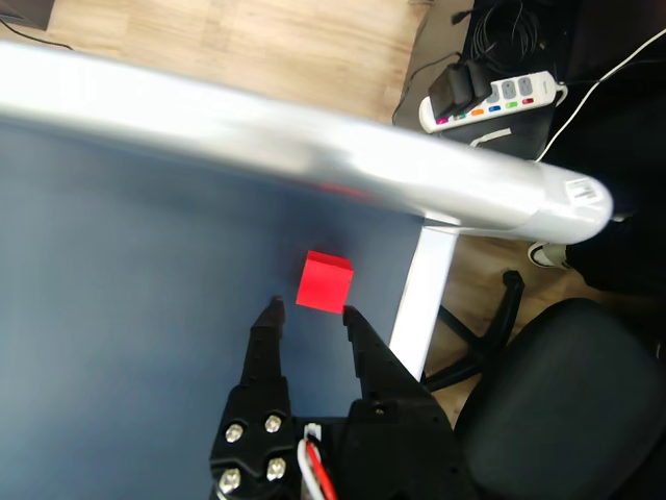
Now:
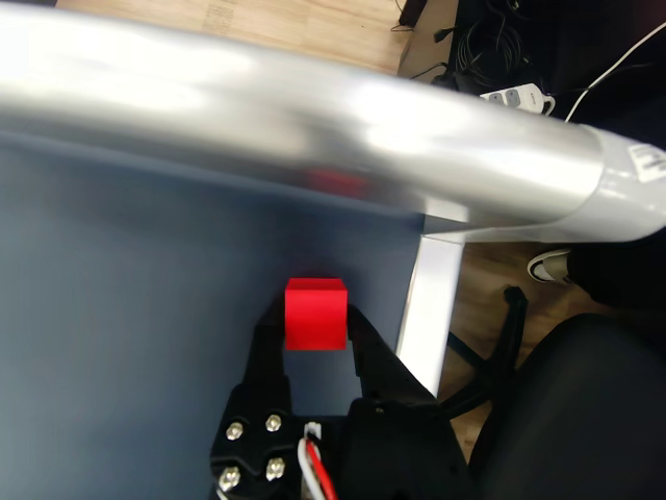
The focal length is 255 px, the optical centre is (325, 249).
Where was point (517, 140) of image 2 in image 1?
[485, 174]
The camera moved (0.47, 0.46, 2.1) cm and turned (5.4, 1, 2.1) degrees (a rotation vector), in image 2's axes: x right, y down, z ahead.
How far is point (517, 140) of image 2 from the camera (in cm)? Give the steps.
Same point in image 1: (485, 174)
Lens distortion: small
Corrected for the turn = (485, 174) rotated by (-5.4, -1, -2.1) degrees = (473, 195)
Parallax in y = 195 - 140 = 55 px
Pixels from centre = 195 - 249 = -54 px
Depth = (focal length * move down - pixels from centre * move ahead) / parallax = (255 * 0.46 - (-54) * 2.1) / 55 = (117.3 - (-113.4)) / 55 = 230.7 / 55 = 4.2 cm
